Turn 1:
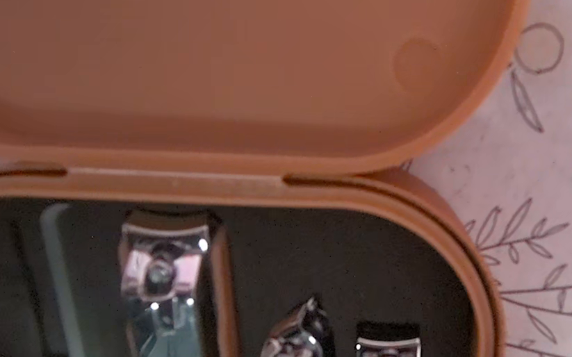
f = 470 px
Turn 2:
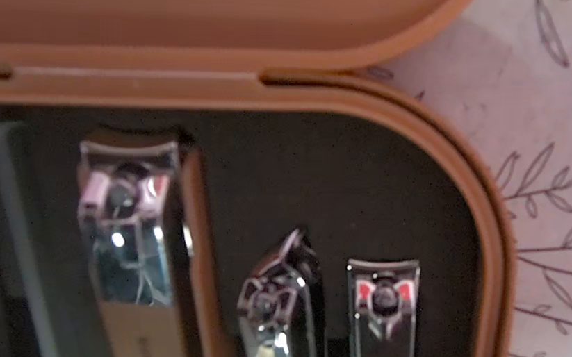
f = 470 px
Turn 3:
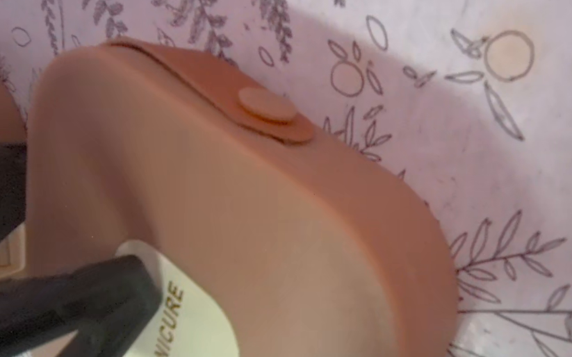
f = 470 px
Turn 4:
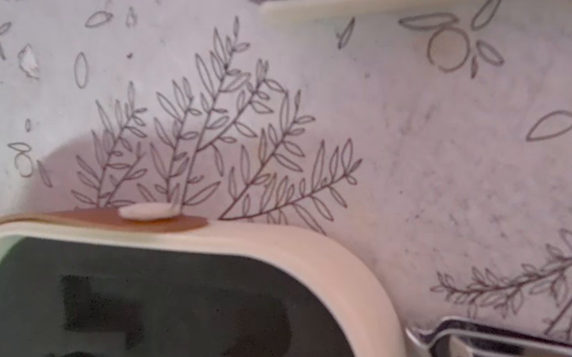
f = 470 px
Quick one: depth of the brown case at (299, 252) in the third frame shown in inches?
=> Approx. 3.2 in
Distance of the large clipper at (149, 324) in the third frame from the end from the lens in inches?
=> Approx. 3.4 in
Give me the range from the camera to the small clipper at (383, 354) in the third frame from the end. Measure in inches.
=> Approx. 3.3 in
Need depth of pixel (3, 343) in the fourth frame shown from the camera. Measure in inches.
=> Approx. 4.9 in
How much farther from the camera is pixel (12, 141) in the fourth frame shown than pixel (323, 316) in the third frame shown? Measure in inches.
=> 2.3 in
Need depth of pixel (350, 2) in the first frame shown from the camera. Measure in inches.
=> Approx. 3.1 in
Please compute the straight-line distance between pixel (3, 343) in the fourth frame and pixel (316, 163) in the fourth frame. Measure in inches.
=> Approx. 3.4 in
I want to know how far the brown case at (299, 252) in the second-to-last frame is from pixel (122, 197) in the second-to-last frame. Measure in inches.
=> Approx. 1.9 in
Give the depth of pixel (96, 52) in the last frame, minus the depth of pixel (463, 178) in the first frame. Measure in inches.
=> 1.4 in
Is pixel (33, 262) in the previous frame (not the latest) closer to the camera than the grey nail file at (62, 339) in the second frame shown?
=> No
